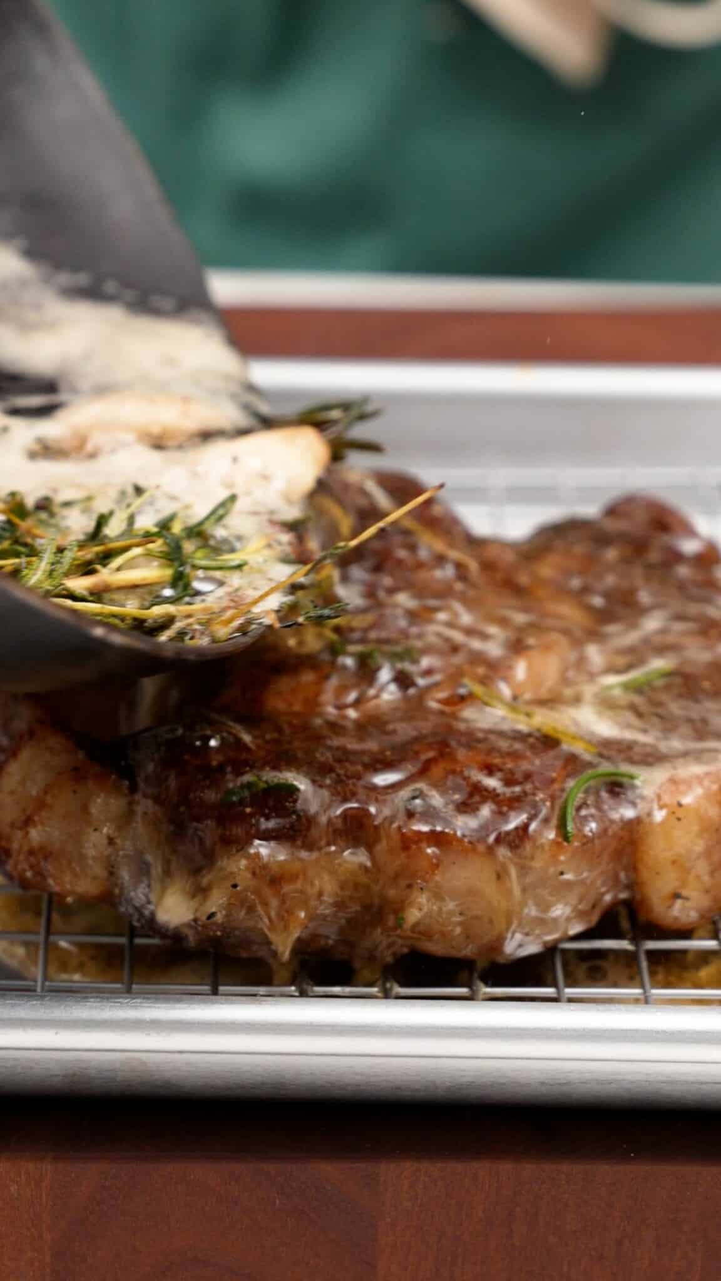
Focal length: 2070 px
**Question:** How distant is the rosemary sprig at pixel (316,564) from the thyme sprig at pixel (527,717)? In cm, please. Leave out the unit.
**Answer:** 8.3

**Question:** In this picture, how far from the camera is the thyme sprig at pixel (527,717)? In cm, please. Leave out the unit.
**Answer:** 51.6

**Question:** Quick one: the surface at (507,591) or the rosemary sprig at pixel (316,564), which is farther out from the camera?
**Answer:** surface at (507,591)

**Question:** Distance, the surface at (649,875) to the herb sprig at pixel (580,787)? In cm, please. Leave out the unit.
**Answer:** 2.9

**Question:** How far back from the lens is the herb sprig at pixel (580,787)? In cm, please. Leave out the unit.
**Answer:** 49.3

**Question:** The surface at (689,1030) and the surface at (56,1055): distance? In cm, please. Leave out the unit.
**Answer:** 14.2

